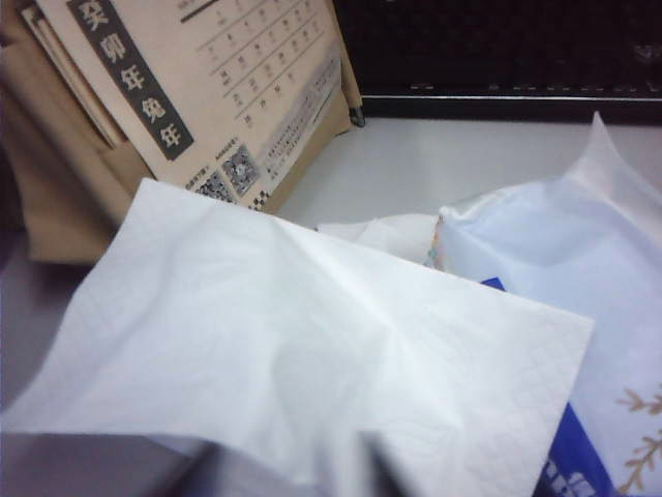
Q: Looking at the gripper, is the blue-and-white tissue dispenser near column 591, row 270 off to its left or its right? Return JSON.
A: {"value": "right"}
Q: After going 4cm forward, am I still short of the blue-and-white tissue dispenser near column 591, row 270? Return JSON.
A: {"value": true}
